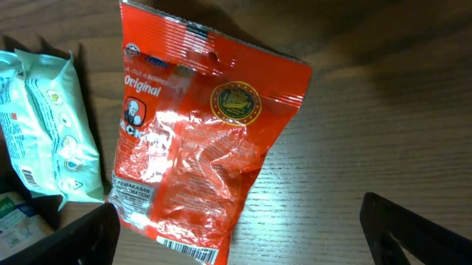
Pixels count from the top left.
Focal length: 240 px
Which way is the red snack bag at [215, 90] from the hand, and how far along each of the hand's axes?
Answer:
Left 1.1 centimeters; up 3.6 centimeters; forward 6.1 centimeters
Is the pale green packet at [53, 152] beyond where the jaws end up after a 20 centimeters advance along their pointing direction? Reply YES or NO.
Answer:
NO
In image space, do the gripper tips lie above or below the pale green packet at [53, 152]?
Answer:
Below
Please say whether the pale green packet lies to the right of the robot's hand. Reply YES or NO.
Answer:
NO
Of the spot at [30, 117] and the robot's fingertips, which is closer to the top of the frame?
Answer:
The spot at [30, 117]
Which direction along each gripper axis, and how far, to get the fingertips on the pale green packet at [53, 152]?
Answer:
Left 14.5 centimeters; down 2.3 centimeters; forward 9.3 centimeters
